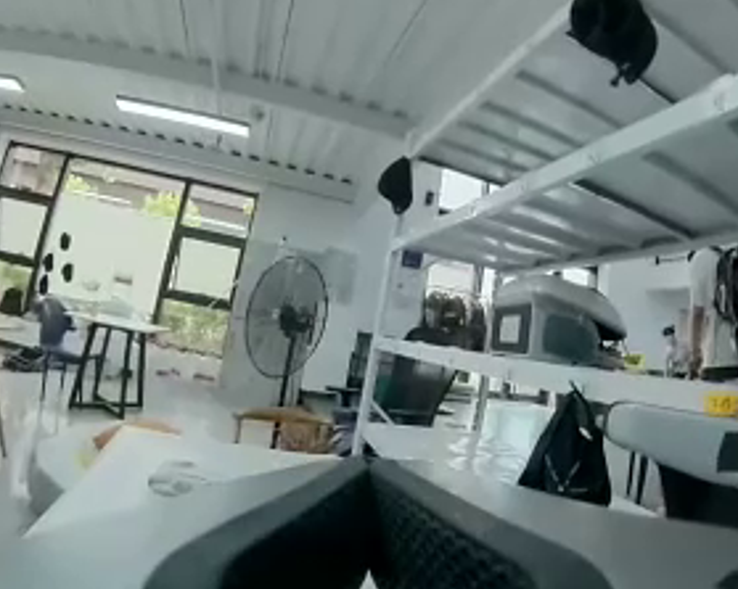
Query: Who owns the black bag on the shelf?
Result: Can't tell from the photo
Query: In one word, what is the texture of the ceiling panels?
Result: Corrugated
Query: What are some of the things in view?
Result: Shelving, a fan, windows, tables, a black bag and caps
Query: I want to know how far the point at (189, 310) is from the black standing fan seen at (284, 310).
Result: Just about 272 cm.
